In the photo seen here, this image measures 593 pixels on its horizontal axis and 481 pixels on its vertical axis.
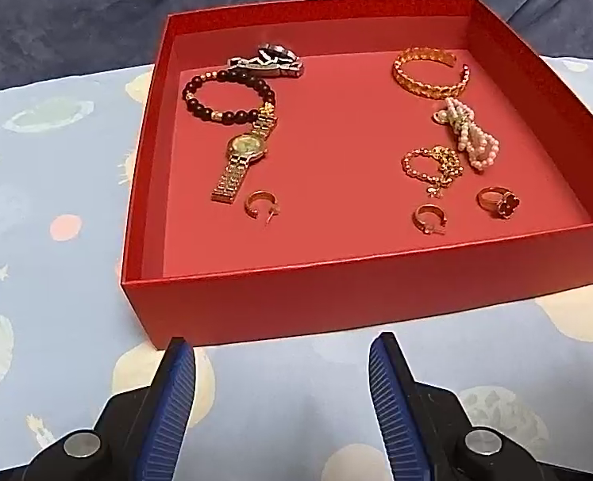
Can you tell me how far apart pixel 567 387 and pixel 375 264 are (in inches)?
4.22

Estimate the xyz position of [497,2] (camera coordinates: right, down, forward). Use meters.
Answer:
(0.342, -0.400, 0.714)

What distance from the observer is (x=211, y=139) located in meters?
0.297

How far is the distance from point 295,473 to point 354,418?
32 millimetres

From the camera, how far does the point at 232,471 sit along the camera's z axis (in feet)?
0.560

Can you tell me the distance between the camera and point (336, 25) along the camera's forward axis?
0.342m

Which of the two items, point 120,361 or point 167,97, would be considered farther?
point 167,97

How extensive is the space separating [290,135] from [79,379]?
18.6 cm

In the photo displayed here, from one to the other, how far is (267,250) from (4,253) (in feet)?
0.492

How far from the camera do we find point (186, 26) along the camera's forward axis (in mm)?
328

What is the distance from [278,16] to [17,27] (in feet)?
2.168

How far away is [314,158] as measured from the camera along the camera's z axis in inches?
11.14

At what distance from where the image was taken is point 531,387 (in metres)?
0.187

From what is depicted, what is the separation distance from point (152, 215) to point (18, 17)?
0.752 metres

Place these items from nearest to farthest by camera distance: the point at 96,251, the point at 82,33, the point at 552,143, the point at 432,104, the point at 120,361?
the point at 120,361
the point at 96,251
the point at 552,143
the point at 432,104
the point at 82,33

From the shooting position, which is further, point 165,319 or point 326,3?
point 326,3

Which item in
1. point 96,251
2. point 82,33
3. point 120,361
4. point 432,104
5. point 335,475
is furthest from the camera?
point 82,33

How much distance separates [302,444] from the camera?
0.178 meters

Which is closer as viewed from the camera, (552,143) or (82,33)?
(552,143)

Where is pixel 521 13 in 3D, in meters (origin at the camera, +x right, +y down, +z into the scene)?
(0.393, -0.390, 0.723)

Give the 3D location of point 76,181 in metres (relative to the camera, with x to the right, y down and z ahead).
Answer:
(-0.134, -0.035, 0.278)

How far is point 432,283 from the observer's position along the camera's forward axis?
0.190m

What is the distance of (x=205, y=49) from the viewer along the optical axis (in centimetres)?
34.2
